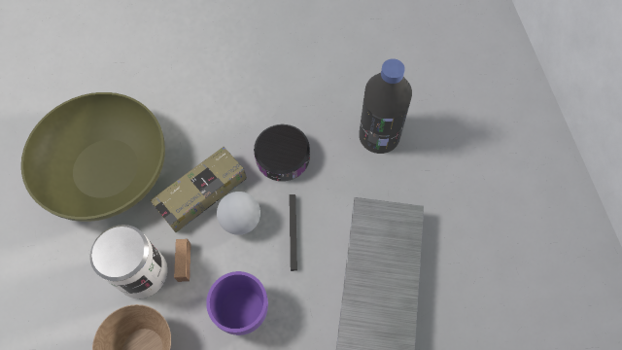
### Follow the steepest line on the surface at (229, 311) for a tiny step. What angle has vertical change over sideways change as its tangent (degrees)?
0

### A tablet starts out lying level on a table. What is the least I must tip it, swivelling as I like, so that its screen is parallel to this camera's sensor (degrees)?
24

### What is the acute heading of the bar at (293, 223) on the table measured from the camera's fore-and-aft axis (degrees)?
0

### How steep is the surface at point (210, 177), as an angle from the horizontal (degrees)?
0

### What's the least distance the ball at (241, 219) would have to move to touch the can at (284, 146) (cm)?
5

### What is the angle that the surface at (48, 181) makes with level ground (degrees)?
38

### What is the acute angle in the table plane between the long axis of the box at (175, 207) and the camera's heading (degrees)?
51

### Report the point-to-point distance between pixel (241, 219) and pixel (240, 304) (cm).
12

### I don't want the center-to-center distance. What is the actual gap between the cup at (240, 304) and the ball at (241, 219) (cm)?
6

